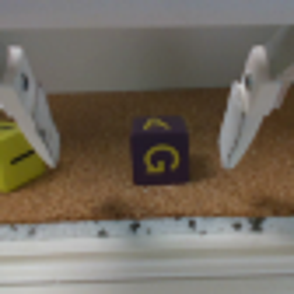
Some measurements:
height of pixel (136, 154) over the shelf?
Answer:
Measured up from the shelf, pixel (136, 154) is at 22 mm.
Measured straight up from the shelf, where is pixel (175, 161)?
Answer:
Relative to the shelf, the height of pixel (175, 161) is 17 mm.
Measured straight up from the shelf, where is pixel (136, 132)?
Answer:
Relative to the shelf, the height of pixel (136, 132) is 35 mm.
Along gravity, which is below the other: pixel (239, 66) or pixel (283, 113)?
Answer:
The one that's lower is pixel (283, 113).
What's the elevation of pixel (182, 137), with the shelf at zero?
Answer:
Relative to the shelf, the height of pixel (182, 137) is 32 mm.
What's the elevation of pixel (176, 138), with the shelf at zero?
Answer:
Relative to the shelf, the height of pixel (176, 138) is 32 mm.
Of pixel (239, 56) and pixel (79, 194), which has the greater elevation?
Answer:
The one that's higher is pixel (239, 56).
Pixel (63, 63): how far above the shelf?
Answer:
Measured up from the shelf, pixel (63, 63) is at 32 mm.
